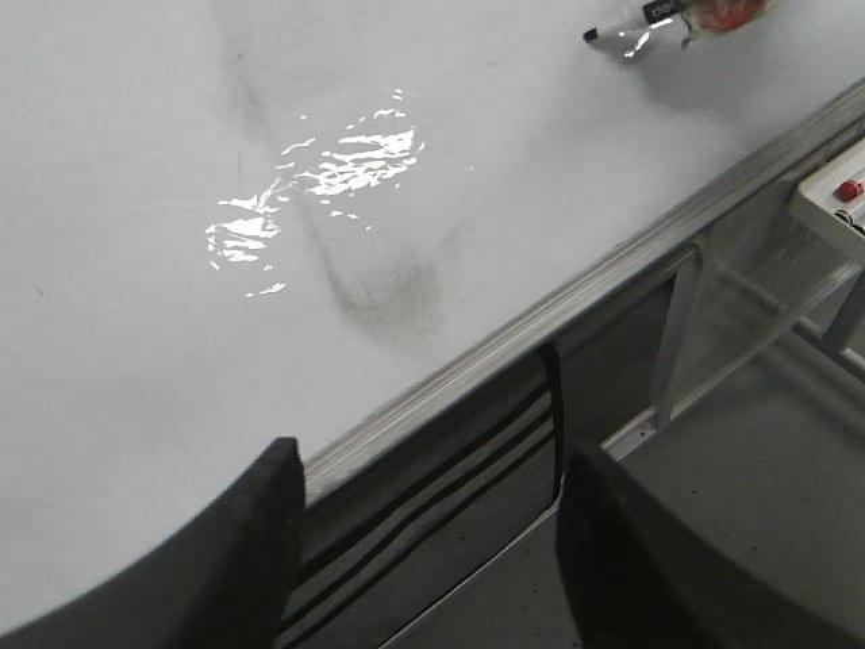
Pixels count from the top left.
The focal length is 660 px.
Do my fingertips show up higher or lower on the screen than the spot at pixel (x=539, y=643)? higher
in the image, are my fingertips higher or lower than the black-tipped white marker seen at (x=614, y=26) lower
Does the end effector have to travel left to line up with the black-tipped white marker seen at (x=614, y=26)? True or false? false
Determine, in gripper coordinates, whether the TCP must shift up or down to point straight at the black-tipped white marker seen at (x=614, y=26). up
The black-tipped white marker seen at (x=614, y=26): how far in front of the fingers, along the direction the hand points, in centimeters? 26.1 centimeters
